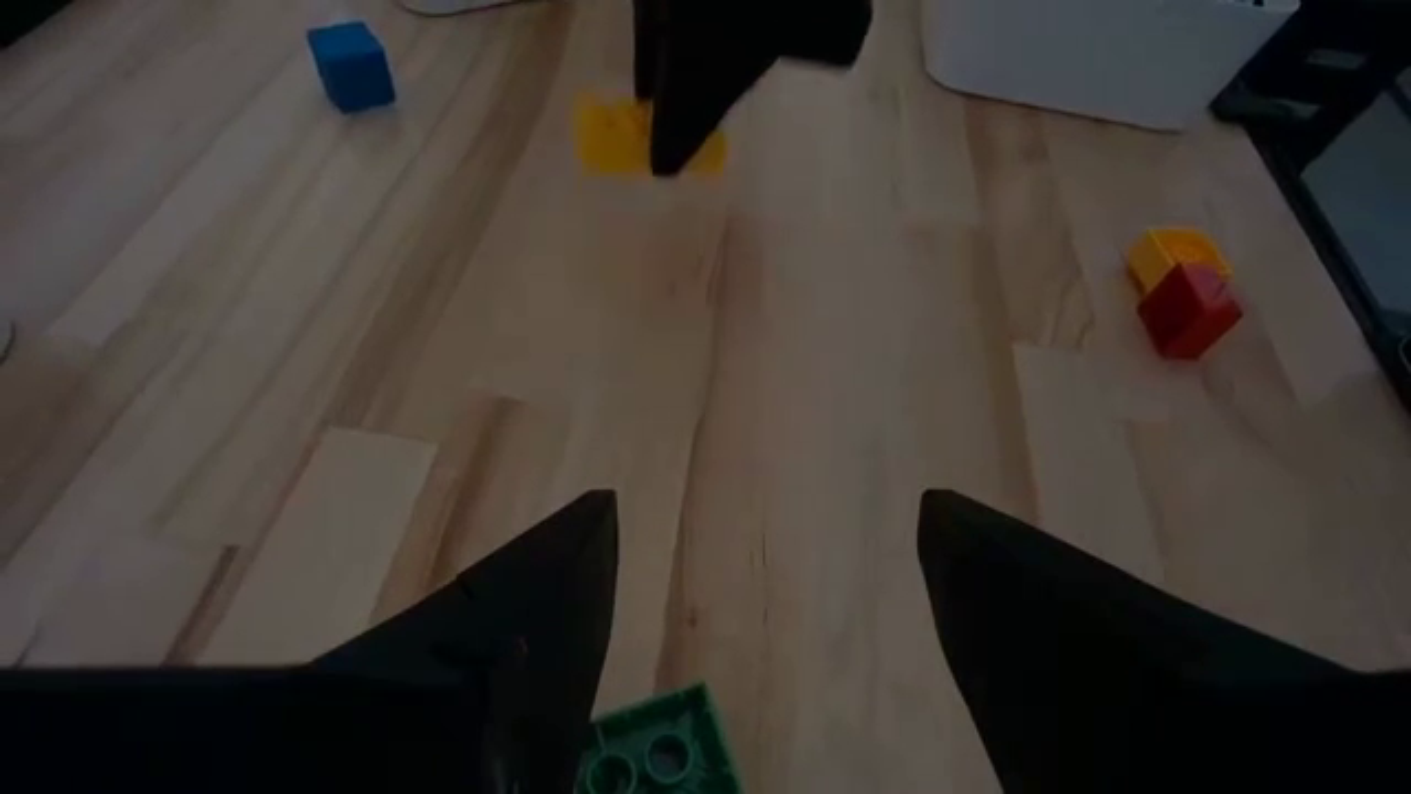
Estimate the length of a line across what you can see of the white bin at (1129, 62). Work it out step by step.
True span ≈ 18.0 cm
Edges: (927, 65), (1242, 65)
Span in the image = 1242 - 927 = 315 px
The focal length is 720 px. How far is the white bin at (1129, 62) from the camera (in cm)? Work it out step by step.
Depth = focal length · true span / span in the image = 720 · 18.0 / 315 = 41.1 cm
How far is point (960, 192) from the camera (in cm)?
39.3
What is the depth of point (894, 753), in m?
0.22
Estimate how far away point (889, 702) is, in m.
0.23
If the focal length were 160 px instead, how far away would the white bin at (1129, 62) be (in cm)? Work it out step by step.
Depth = focal length · true span / span in the image = 160 · 18.0 / 315 = 9.1 cm
